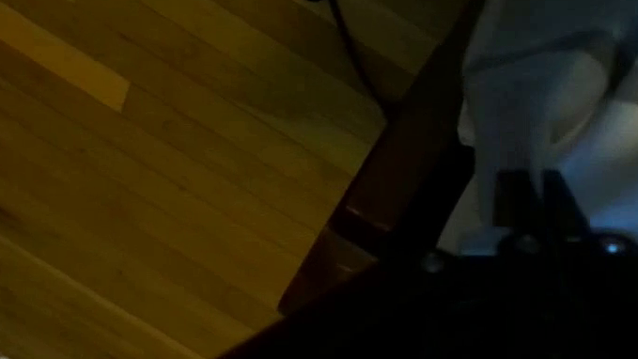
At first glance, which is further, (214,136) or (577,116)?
(214,136)

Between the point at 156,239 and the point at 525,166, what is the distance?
115.0cm

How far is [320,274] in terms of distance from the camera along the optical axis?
1.559 ft

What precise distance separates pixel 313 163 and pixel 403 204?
615 mm

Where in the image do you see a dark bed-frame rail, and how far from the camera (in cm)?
(396, 181), 47.0 cm

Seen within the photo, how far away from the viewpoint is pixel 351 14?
3.106 ft

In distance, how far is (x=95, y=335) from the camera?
1.415 m

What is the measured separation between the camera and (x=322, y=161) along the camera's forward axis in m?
1.072

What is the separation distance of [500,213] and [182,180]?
3.496 feet

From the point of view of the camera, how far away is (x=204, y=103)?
1.098m

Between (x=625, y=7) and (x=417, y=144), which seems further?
(x=417, y=144)

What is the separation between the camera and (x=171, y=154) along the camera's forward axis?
1.162 m

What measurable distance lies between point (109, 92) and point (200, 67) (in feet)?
0.576

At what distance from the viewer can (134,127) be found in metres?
1.162

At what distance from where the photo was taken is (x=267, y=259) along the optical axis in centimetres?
119.9

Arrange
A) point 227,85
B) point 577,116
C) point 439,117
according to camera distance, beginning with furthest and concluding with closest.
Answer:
point 227,85
point 439,117
point 577,116

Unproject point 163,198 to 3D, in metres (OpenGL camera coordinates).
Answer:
(-0.261, -0.031, -1.211)

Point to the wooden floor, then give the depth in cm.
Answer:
[76,40], 112.2 cm

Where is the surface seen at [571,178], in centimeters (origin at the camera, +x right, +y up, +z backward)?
(6.3, 0.0, -16.7)
